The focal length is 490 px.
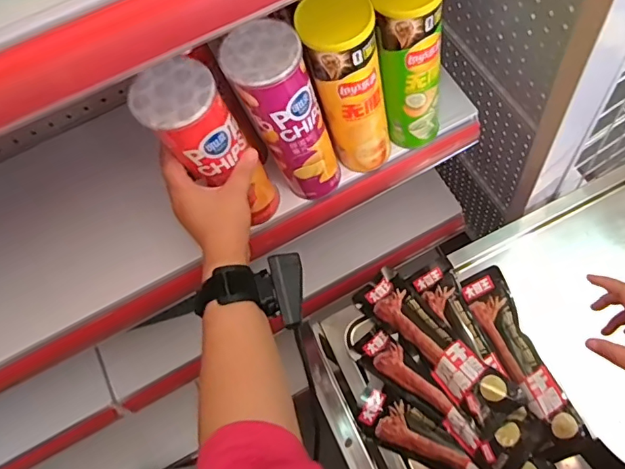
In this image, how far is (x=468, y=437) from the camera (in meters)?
0.587

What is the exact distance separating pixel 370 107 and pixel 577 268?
567mm

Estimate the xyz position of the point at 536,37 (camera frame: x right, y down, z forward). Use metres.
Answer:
(0.282, -0.249, 0.585)

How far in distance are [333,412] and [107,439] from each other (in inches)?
51.74

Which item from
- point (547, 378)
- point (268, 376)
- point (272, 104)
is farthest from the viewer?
point (547, 378)

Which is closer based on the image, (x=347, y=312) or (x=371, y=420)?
(x=371, y=420)

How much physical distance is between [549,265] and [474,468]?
0.443 m

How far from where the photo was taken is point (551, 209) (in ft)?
2.448

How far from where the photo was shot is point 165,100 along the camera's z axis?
0.446 metres

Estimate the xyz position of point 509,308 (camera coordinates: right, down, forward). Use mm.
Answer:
(277, 104, 647)

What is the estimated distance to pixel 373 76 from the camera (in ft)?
1.594

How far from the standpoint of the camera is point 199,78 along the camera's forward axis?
0.450m

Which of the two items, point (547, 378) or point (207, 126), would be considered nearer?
point (207, 126)

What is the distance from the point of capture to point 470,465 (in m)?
0.583

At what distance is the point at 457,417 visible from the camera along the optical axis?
59.9cm

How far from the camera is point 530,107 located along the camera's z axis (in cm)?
68.4

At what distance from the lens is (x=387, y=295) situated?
69.8cm

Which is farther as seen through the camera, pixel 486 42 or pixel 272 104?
pixel 486 42

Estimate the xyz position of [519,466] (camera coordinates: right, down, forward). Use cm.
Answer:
(25.8, 29.2, 56.5)

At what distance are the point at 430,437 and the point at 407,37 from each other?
0.480 metres

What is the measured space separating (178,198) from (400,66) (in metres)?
0.251

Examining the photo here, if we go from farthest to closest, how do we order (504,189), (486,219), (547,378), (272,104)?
(486,219) > (504,189) > (547,378) > (272,104)

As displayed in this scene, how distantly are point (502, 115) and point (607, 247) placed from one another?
0.294m
